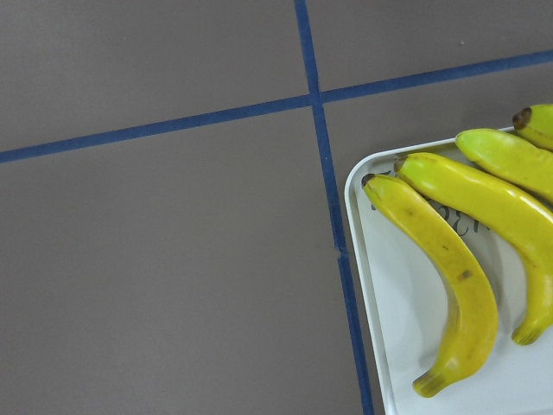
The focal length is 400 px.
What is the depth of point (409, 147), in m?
0.33
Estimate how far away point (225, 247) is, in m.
0.36
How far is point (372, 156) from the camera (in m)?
0.33
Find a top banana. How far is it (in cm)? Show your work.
Position in the image: (532, 123)
Endpoints: (532, 105), (532, 143)
Size in the image = 143 - 105 = 38 px
True size ≈ 2.8 cm
Distance = focal length × true size / size in the image = 400 × 2.8 / 38 = 29.5 cm
